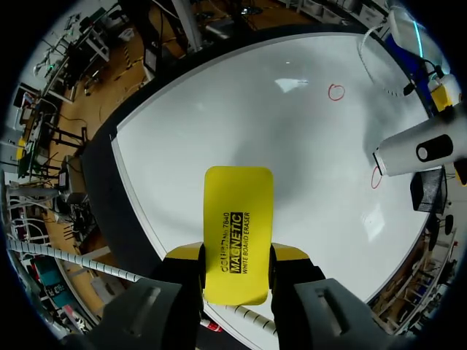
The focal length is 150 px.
Query: the yellow eraser at (x=238, y=198) how wide
No need to be exact.
Result: 4 cm
Query: Compute the norm of the vector from the yellow eraser at (x=238, y=198) to the red circle at (x=333, y=85). No need to be exact.
Result: 26 cm
Query: What depth does the camera see the yellow eraser at (x=238, y=198) at? No need to be exact.
Result: 9 cm
